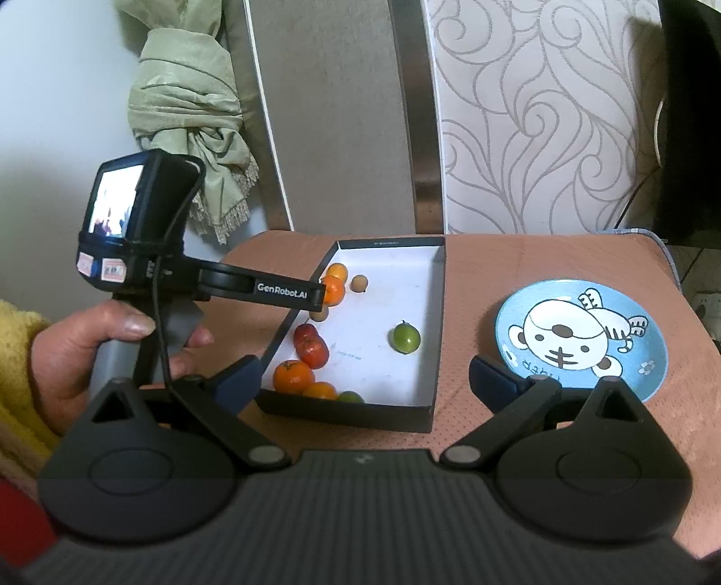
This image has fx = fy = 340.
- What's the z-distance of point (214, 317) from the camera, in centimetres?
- 46.1 centimetres
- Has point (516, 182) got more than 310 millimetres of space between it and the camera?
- yes
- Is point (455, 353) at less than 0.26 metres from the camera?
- no
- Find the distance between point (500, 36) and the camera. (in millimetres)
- 456 millimetres
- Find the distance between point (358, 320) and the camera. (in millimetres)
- 416 millimetres
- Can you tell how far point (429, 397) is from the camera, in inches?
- 11.8 inches
